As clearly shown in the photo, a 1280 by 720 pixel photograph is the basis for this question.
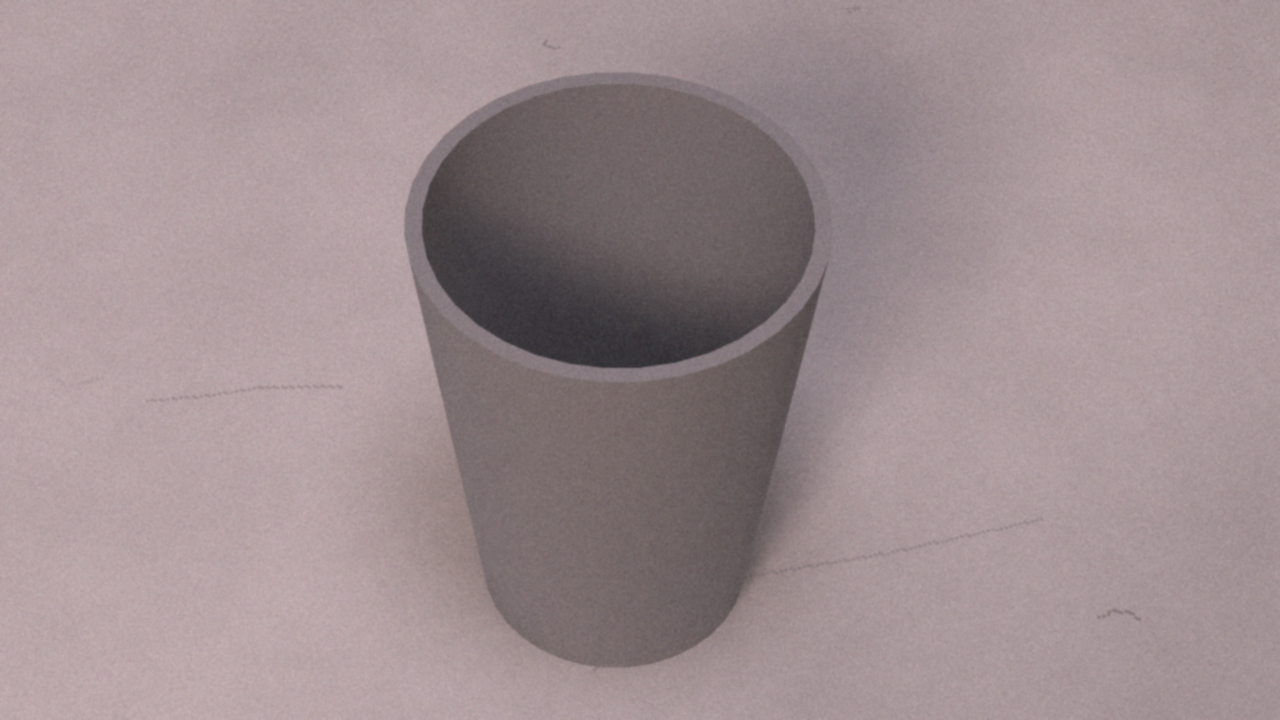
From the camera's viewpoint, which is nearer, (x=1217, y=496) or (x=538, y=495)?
(x=538, y=495)

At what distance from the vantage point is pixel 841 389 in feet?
1.978

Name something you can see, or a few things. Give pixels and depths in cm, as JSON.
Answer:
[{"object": "cup", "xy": [617, 278], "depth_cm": 55.4}]

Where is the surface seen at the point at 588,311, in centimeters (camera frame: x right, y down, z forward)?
(-1.0, -0.9, 55.8)

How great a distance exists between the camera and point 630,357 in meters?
0.567

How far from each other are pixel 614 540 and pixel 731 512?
23 mm

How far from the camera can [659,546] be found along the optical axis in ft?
1.712

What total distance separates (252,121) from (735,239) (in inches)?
6.25

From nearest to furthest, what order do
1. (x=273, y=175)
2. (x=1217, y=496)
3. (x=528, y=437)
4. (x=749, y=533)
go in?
(x=528, y=437) → (x=749, y=533) → (x=1217, y=496) → (x=273, y=175)

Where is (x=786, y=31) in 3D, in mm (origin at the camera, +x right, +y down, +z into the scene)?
(34, -75, 674)

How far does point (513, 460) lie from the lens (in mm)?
506

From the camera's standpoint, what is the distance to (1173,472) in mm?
590

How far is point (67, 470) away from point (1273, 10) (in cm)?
29.6

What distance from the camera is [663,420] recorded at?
488 mm

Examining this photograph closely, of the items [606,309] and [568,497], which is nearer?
[568,497]

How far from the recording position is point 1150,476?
58.9 centimetres

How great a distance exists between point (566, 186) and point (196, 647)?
11.4 cm

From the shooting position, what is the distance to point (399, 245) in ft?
2.060
